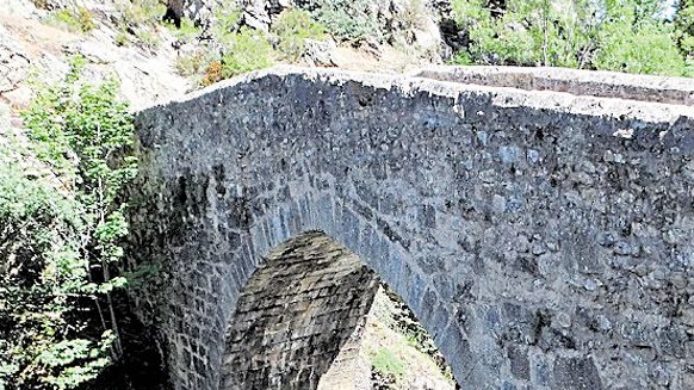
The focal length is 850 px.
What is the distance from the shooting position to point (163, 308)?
38.7 feet

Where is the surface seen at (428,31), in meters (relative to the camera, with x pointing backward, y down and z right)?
(-28.80, -5.46, 2.79)

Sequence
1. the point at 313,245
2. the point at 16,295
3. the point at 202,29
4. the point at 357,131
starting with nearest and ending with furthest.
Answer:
1. the point at 357,131
2. the point at 313,245
3. the point at 16,295
4. the point at 202,29

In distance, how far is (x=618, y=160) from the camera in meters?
4.86

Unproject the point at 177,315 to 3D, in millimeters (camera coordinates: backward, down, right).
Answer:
(-11501, 1622, -2255)

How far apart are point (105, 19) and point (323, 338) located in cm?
1306

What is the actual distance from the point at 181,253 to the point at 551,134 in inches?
268

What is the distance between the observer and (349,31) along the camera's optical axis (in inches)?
997

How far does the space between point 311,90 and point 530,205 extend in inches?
120

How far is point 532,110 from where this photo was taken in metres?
5.40

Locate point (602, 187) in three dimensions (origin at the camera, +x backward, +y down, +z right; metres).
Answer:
(-4.98, -0.04, 1.53)

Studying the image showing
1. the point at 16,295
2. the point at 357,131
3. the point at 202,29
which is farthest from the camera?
the point at 202,29

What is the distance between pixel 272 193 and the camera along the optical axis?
8.89m

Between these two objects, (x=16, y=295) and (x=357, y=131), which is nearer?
(x=357, y=131)

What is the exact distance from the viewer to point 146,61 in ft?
66.4

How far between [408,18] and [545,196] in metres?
23.6

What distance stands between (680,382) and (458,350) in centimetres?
189

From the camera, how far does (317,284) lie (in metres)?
10.2

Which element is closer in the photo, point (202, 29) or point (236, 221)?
point (236, 221)

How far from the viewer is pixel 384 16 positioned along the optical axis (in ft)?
89.8

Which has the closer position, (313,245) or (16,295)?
(313,245)

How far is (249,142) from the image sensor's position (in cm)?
920

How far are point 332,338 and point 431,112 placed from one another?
5.74 m
